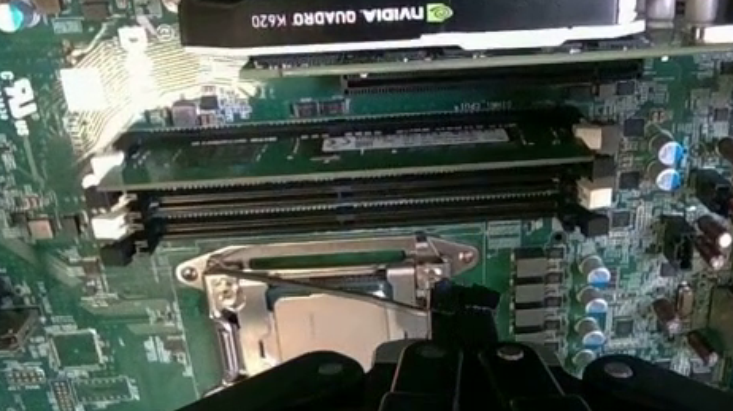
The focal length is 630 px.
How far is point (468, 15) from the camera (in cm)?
11.4
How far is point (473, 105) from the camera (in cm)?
19.6
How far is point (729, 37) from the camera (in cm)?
11.8
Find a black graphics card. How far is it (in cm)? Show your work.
Position in the image: (459, 2)
Endpoints: (179, 10), (636, 1)
Apparent size = √((636 - 179)² + (10 - 1)²) = 457 px
Actual size ≈ 8.5 cm
Depth = focal length × actual size / apparent size = 630 × 8.5 / 457 = 11.7 cm
